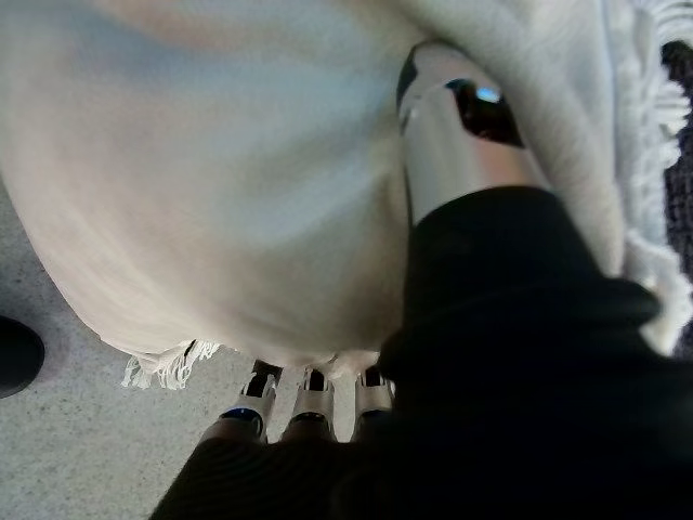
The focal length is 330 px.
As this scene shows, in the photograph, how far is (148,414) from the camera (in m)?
0.280

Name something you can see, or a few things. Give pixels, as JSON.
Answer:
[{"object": "cushion", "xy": [217, 184]}]

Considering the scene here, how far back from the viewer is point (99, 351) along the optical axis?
0.269 meters

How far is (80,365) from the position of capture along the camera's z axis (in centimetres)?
26.4

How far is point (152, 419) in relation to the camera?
280mm

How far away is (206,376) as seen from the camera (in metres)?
0.299
